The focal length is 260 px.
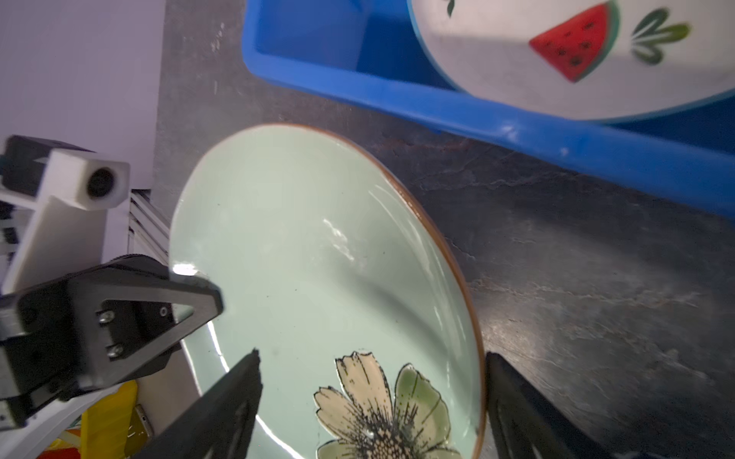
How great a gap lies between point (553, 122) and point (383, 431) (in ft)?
0.439

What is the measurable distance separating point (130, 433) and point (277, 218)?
0.800 metres

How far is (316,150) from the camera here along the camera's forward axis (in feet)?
0.347

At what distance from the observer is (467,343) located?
0.294 feet

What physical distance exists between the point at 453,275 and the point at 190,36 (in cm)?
47.7

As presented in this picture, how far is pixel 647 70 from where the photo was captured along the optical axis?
0.115m

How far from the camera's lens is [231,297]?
0.171 metres

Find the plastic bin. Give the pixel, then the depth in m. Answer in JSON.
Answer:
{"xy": [477, 123], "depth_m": 0.093}

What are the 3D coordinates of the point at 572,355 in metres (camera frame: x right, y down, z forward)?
(0.129, 0.081, 0.166)

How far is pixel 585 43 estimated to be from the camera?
0.416 ft

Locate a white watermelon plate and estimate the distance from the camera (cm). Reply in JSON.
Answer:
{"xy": [517, 59], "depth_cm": 14.1}

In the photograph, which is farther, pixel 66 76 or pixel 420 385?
pixel 66 76

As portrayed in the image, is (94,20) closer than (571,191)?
No

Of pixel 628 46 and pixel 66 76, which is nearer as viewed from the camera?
pixel 628 46

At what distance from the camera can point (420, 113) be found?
0.103 m

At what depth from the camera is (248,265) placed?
157 millimetres

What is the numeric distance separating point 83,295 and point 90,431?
0.630 m

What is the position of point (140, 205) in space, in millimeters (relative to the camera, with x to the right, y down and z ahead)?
(-450, -28, 501)

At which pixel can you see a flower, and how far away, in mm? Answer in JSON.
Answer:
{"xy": [387, 428], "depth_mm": 116}

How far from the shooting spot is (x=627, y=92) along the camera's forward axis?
0.118 meters
